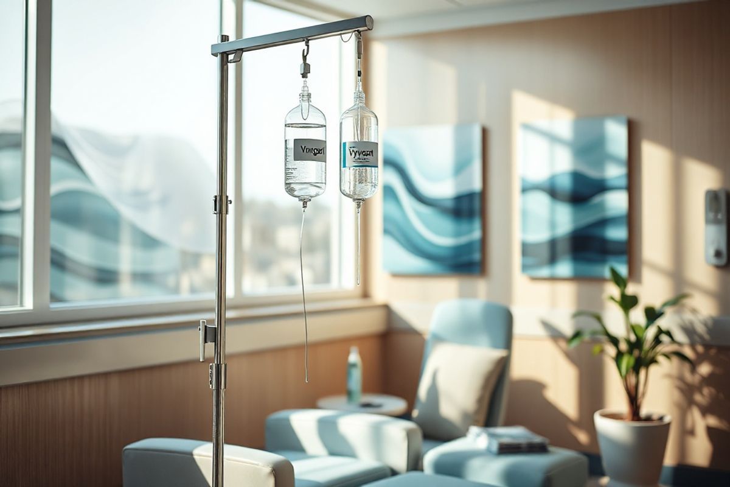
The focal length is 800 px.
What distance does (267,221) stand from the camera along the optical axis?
14.2 feet

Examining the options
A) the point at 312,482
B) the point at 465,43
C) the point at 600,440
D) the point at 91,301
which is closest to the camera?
the point at 312,482

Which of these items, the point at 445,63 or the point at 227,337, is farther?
the point at 445,63

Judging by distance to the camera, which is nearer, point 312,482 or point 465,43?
point 312,482

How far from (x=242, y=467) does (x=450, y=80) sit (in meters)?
2.95

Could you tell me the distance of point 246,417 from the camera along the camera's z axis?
383 cm

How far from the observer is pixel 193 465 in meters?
2.56

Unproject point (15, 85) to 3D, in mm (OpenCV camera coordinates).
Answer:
(-1330, -601, 3047)

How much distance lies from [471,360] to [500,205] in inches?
45.2

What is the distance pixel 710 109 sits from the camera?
4.04 metres

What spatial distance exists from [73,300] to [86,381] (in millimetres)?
409

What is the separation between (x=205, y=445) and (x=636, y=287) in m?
2.56

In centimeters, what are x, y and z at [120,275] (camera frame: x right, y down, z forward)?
(-107, 14, 348)

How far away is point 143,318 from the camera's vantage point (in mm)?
3488

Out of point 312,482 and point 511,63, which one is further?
point 511,63

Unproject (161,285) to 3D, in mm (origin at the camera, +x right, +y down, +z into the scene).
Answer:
(-936, 192, 3684)

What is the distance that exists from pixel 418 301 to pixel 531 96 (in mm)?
1371

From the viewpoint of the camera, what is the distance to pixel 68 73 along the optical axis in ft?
10.6

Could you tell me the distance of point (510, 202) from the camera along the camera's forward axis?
4.56 m

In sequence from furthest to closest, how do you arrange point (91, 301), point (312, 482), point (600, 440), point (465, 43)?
point (465, 43) → point (600, 440) → point (91, 301) → point (312, 482)

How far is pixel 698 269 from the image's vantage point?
4.05 m

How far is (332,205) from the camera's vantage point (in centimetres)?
491

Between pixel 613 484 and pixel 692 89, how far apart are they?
2019 millimetres
